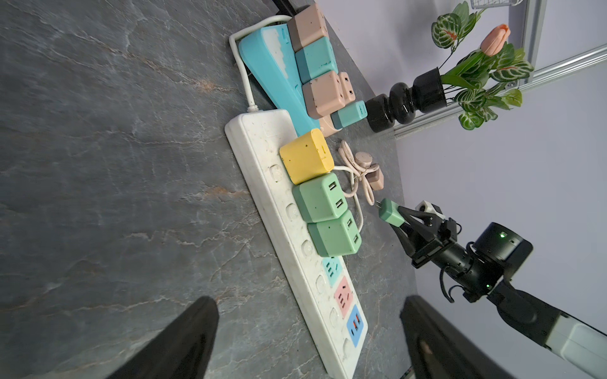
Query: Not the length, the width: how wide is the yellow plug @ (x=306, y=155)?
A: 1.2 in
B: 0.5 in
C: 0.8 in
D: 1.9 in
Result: D: 1.9 in
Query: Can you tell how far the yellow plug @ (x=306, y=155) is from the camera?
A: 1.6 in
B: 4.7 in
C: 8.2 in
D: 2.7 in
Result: C: 8.2 in
